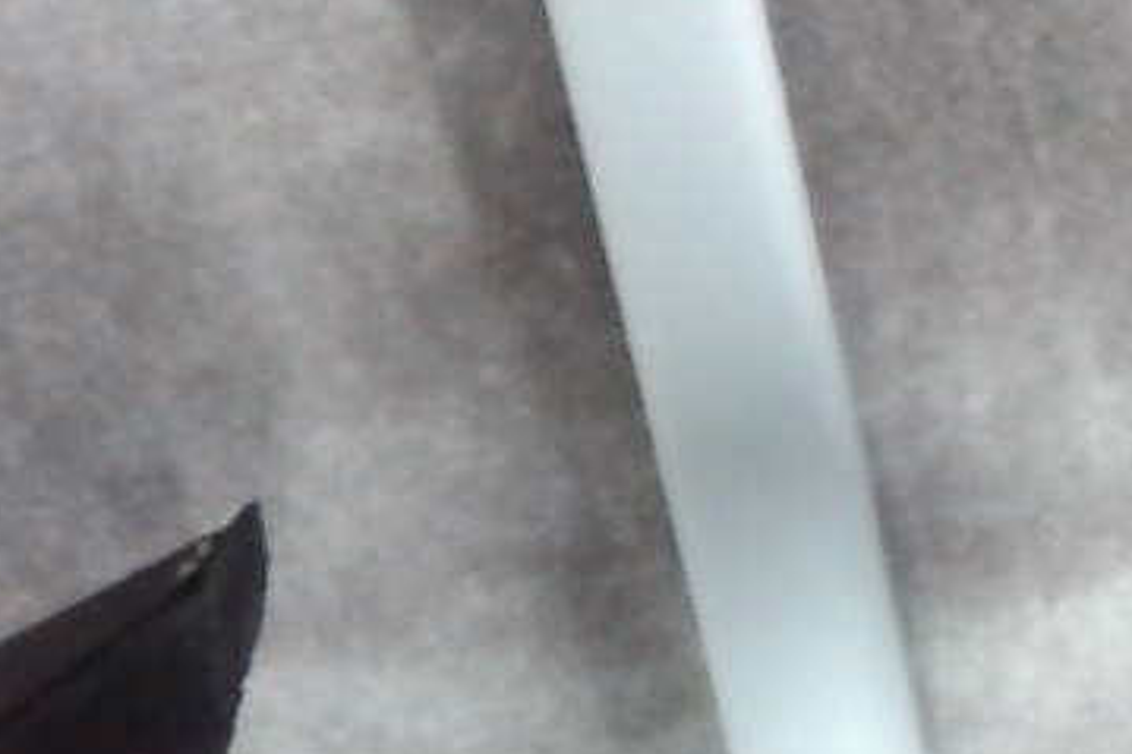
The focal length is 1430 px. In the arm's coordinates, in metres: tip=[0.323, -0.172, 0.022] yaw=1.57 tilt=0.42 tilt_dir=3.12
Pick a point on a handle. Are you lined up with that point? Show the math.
Handle: pixel (685, 272)
Where the gripper would land: (755, 559)
Offset right in the picture: about -0.006 m
Offset up in the picture: about 0.027 m
Picture right, in the arm's axes = (cos(yaw), sin(yaw)) = (cos(1.57), sin(1.57)) = (0.001, 1.000)
Picture up, in the arm's axes = (-sin(yaw), cos(yaw)) = (-1.000, 0.001)
Move = offset right * picture right + offset up * picture up = -0.006 * (0.001, 1.000) + 0.027 * (-1.000, 0.001) = (-0.027, -0.006) m
Goal = tip + move = (0.323, -0.172) + (-0.027, -0.006) = (0.296, -0.178) m
Distance to move = sqrt((-0.027)^2 + (-0.006)^2) = 0.028 m
Lined up (within 0.02 m)? 0.028 >= 0.02, so no
